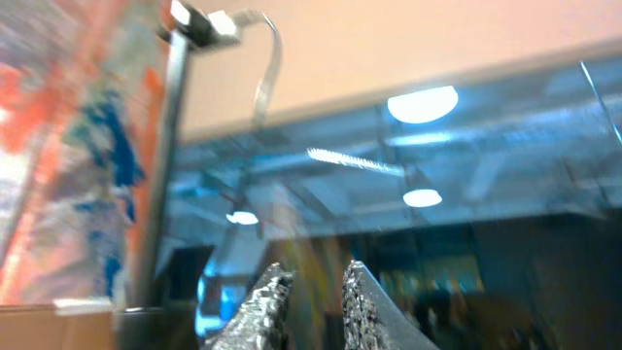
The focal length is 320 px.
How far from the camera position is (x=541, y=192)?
114.2cm

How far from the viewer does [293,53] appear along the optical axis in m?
1.432

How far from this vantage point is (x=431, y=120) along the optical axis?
1.323 m

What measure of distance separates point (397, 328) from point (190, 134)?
155.3 cm

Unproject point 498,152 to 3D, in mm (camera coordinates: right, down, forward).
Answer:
(756, -85, 1244)

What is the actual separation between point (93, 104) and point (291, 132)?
0.777 meters

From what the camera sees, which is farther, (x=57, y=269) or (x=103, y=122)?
(x=103, y=122)

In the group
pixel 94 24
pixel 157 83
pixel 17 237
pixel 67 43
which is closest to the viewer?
pixel 17 237

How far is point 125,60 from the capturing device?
4.238ft

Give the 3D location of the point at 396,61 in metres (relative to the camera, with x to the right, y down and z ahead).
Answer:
(0.369, -0.468, 1.316)

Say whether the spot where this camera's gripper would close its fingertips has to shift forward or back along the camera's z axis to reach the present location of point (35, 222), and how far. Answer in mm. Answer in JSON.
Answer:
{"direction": "forward", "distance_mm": 815}

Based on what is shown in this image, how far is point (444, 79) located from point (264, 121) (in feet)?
2.547

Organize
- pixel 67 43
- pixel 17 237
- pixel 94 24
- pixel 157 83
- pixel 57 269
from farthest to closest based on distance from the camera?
pixel 157 83 > pixel 94 24 > pixel 67 43 > pixel 57 269 > pixel 17 237

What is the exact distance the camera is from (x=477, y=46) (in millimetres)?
1245

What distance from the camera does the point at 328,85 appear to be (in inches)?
54.17

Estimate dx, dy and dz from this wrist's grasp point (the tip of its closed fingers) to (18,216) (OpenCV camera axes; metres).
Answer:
(-0.808, 0.085, 0.779)

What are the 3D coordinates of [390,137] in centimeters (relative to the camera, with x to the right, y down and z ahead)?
(35.4, -15.5, 135.6)

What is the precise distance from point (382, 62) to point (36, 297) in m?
1.423

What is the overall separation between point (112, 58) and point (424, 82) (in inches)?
49.14

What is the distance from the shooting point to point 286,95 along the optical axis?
1.418 meters

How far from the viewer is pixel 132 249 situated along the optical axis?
3.913ft

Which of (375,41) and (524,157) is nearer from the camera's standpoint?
(524,157)

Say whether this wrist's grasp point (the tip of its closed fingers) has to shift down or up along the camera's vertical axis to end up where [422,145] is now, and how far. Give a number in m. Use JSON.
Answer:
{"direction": "up", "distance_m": 0.153}

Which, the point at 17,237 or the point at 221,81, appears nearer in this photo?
the point at 17,237

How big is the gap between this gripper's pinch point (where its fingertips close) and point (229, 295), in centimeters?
117.5

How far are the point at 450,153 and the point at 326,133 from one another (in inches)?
21.25

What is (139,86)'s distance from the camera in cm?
133.4
